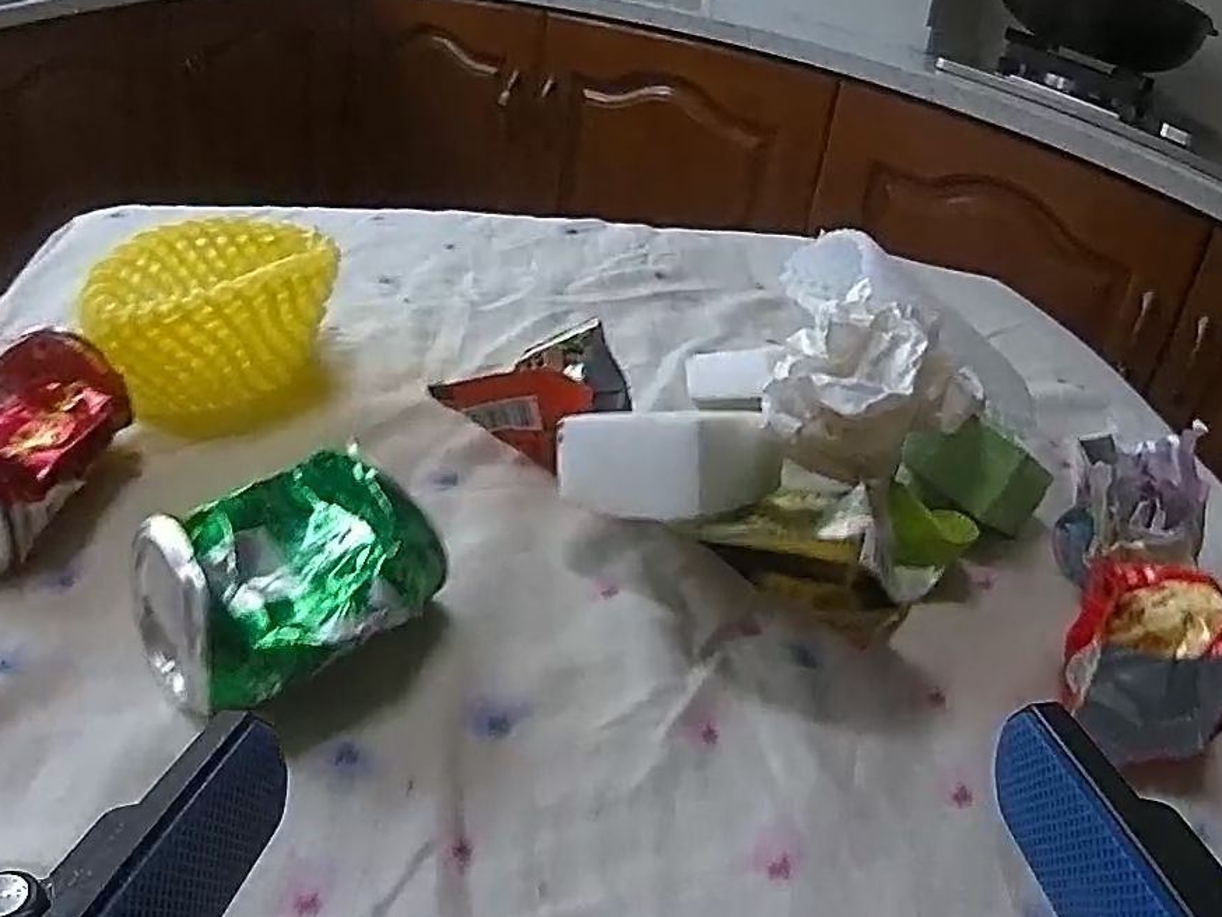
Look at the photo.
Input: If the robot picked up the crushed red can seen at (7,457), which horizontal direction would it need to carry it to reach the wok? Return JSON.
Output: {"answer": "right"}
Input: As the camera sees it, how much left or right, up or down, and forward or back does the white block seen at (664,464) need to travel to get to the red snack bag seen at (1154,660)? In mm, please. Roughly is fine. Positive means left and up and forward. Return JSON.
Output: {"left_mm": -144, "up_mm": -58, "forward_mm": -36}
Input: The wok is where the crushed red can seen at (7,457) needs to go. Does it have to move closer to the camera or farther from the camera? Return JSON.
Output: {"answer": "farther"}
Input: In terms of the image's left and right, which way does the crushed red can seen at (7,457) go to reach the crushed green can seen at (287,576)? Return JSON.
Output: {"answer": "right"}
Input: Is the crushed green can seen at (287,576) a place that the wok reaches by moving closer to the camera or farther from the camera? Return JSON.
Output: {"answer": "closer"}
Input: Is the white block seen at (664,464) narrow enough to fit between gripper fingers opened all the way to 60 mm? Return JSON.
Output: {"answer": true}
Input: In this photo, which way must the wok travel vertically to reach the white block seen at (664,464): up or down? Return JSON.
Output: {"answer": "down"}
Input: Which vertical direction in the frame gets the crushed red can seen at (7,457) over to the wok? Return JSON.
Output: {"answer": "up"}
